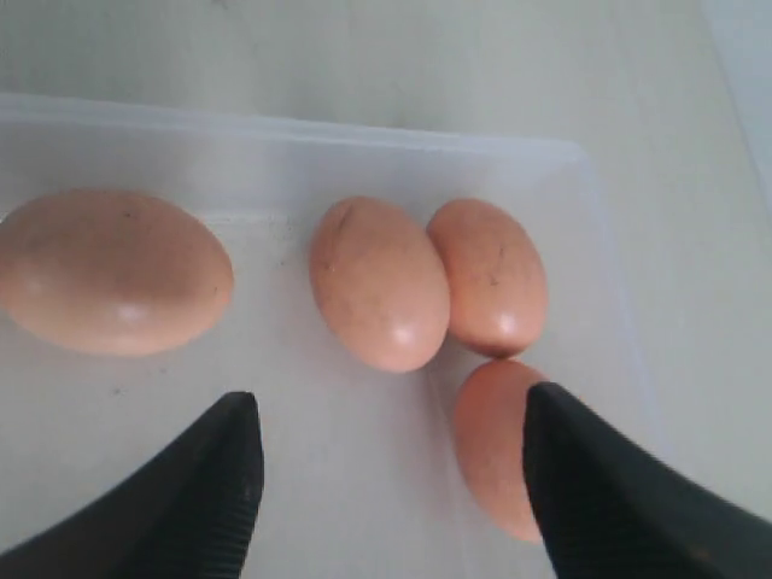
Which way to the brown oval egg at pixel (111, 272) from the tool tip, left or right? Left, that's it.
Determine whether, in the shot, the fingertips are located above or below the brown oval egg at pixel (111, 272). In the shot, the fingertips are below the brown oval egg at pixel (111, 272).
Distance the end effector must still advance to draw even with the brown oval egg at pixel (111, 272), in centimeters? 2.8 cm along the approach axis.
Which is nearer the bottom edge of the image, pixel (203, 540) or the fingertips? Pixel (203, 540) is nearer the bottom of the image than the fingertips.
